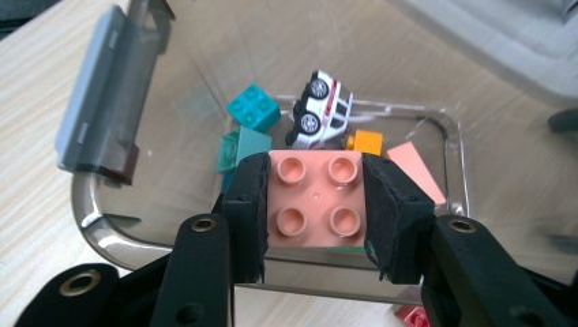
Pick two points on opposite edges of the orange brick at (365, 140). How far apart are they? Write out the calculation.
Real size ≈ 2.4 cm
Opposite edges: (348, 137), (381, 144)
Size in pixels = √((381 - 348)² + (144 - 137)²) = 34 px
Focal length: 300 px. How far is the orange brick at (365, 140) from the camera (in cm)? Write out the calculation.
Distance from the camera = focal length · real size / size in pixels = 300 · 2.4 / 34 = 21.2 cm
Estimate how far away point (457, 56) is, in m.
0.27
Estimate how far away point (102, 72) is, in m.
0.14
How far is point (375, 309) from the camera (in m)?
0.21
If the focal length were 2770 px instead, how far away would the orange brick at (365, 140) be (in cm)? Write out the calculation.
Distance from the camera = focal length · real size / size in pixels = 2770 · 2.4 / 34 = 195.5 cm
